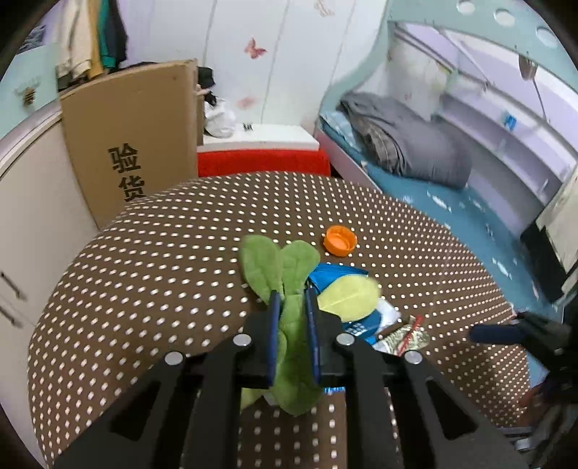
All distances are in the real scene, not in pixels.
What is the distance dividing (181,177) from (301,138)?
0.759 metres

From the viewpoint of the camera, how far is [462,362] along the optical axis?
0.455 ft

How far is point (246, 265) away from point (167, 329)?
0.075m

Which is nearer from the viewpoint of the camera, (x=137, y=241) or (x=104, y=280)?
(x=104, y=280)

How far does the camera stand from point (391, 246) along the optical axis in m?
0.225

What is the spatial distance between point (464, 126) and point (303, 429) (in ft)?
6.864

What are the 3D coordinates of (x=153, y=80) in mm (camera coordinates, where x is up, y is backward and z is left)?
(415, -377, 353)

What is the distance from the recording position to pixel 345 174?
1.157 meters

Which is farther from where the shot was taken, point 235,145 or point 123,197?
point 235,145

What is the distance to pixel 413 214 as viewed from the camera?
0.281 m

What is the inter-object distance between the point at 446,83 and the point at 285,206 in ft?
7.044

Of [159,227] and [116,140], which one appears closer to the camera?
[159,227]

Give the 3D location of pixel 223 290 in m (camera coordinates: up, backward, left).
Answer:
(-0.037, -0.158, 0.050)

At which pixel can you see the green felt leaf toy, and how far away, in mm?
(289, 324), 106 mm

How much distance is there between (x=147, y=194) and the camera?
634 mm

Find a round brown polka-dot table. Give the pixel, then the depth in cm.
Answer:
(162,281), 15.0 cm

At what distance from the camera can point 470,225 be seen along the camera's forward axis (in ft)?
2.922

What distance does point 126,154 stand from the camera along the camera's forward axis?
1.647ft

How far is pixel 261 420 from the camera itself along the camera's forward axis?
10.1 centimetres
